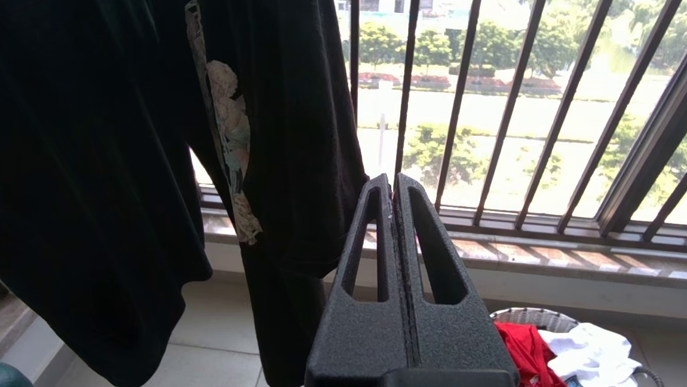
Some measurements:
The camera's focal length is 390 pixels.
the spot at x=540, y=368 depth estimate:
29 inches.
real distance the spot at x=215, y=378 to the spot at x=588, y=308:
46 inches.
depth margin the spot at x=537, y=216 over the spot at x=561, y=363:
14 inches.
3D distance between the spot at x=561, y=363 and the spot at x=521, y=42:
28 inches.
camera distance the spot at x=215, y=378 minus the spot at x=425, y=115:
6 inches.
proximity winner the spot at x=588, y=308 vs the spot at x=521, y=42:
The spot at x=521, y=42.
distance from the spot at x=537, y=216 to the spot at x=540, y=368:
22 inches.
